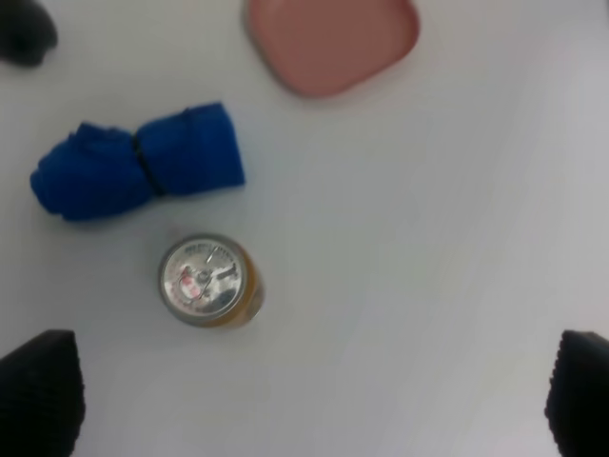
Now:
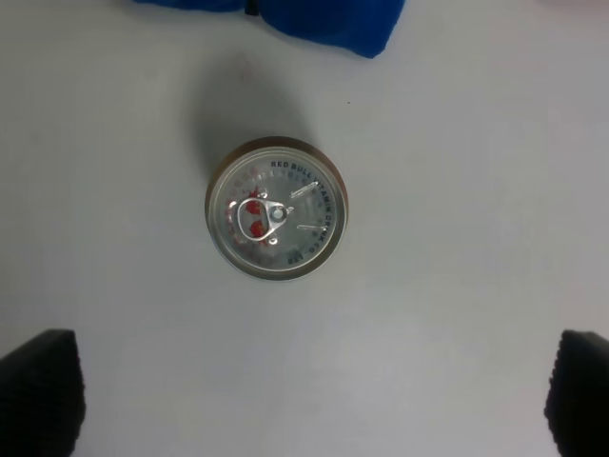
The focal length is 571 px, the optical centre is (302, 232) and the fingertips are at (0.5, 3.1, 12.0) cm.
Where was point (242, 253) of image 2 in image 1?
[191, 310]
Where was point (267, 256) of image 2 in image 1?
[208, 305]
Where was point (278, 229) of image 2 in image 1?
[207, 286]
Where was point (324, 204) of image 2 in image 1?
[228, 257]
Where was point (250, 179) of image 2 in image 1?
[178, 265]
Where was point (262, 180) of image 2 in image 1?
[184, 262]
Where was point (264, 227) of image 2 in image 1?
[198, 289]
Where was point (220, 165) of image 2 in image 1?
[160, 268]
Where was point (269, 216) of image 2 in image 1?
[198, 281]
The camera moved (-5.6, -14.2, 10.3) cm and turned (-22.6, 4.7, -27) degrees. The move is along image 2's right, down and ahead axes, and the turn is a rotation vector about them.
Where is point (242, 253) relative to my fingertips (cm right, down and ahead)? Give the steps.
Same point in image 1: (191, 310)
Lens distortion: small
Corrected for the turn = (191, 310) rotated by (22.6, -4.7, 27) degrees = (167, 13)
Shift in y = 13 - 253 = -240 px
Pixels from centre = 13 - 232 = -219 px
Depth = (focal length × move down - pixels from centre × move ahead) / shift = (571 × (-14.2) - (-219) × 10.3) / (-240) = (-8108.2 - (-2255.7)) / (-240) = -5852.5 / (-240) = 24.4 cm
Right of the camera = (x - centre x) × depth / focal length = (242 - 302) × 24.4 / 571 = -2.6 cm
Down from the camera = (y - centre y) × depth / focal length = (253 - 232) × 24.4 / 571 = 0.9 cm
Offset = (right, down, depth) - fingertips = (-2.6, 0.9, 24.4) - (0.5, 3.1, 12.0) = (-3.1, -2.2, 12.4) cm
Would the fingertips close on that exact spot? no
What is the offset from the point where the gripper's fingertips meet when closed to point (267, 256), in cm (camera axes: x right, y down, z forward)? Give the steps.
Same point in image 1: (208, 305)
Lens distortion: small
Corrected for the turn = (208, 305) rotated by (22.6, -4.7, 27) degrees = (185, 17)
Shift in y = 17 - 256 = -239 px
Pixels from centre = 17 - 232 = -215 px
Depth = (focal length × move down - pixels from centre × move ahead) / shift = (571 × (-14.2) - (-215) × 10.3) / (-239) = (-8108.2 - (-2214.5)) / (-239) = -5893.7 / (-239) = 24.7 cm
Right of the camera = (x - centre x) × depth / focal length = (267 - 302) × 24.7 / 571 = -1.5 cm
Down from the camera = (y - centre y) × depth / focal length = (256 - 232) × 24.7 / 571 = 1.0 cm
Offset = (right, down, depth) - fingertips = (-1.5, 1.0, 24.7) - (0.5, 3.1, 12.0) = (-2.0, -2.1, 12.7) cm
Would the fingertips close on that exact spot? no
